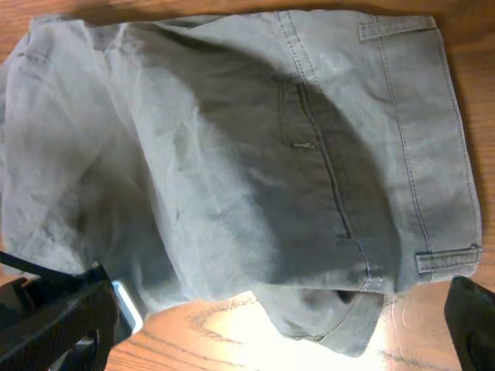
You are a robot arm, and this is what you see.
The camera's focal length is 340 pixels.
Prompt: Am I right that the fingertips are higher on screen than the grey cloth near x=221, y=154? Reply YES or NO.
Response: NO

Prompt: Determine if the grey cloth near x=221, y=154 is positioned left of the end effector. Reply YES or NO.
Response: YES

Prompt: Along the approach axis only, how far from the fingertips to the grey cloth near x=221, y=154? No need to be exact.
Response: around 12 centimetres

